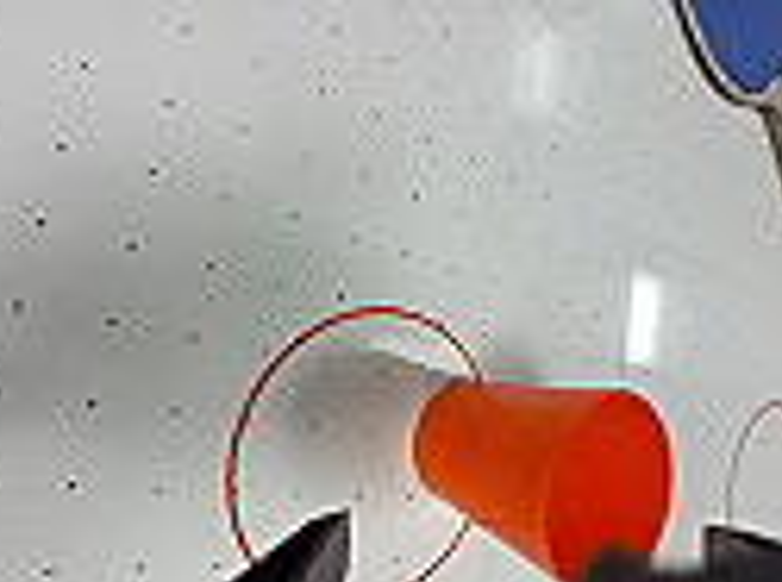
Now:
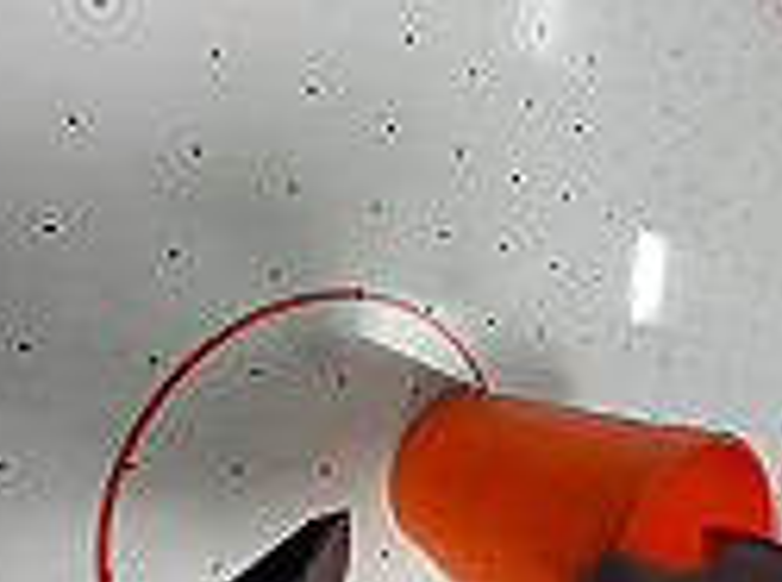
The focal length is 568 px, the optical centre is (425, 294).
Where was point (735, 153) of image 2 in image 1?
[673, 209]
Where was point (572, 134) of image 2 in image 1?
[542, 199]
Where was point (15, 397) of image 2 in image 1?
[188, 370]
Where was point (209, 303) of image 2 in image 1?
[299, 315]
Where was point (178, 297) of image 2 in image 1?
[281, 310]
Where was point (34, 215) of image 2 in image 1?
[203, 258]
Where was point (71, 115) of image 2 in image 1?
[225, 197]
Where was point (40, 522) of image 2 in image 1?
[198, 451]
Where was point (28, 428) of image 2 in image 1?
[194, 390]
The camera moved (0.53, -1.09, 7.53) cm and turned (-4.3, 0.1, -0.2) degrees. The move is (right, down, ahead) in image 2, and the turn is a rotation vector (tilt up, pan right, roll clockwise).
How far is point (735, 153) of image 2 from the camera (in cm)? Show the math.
Same point in image 1: (673, 209)
Lens distortion: small
Without the rotation = (673, 209) rotated by (4.3, -0.1, 0.2) degrees = (676, 166)
Shift in x = 676 - 735 = -59 px
Pixels from centre = 676 - 425 = 251 px
Depth = (focal length * move right - pixels from centre * move ahead) / shift = (568 * 0.53 - 251 * 7.53) / (-59) = (301.04 - 1890.03) / (-59) = -1588.99 / (-59) = 26.9 cm
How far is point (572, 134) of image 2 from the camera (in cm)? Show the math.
Same point in image 1: (542, 199)
Lens distortion: small
Without the rotation = (542, 199) rotated by (4.3, -0.1, 0.2) degrees = (543, 155)
Shift in x = 543 - 572 = -29 px
Pixels from centre = 543 - 425 = 118 px
Depth = (focal length * move right - pixels from centre * move ahead) / shift = (568 * 0.53 - 118 * 7.53) / (-29) = (301.04 - 888.54) / (-29) = -587.5 / (-29) = 20.3 cm
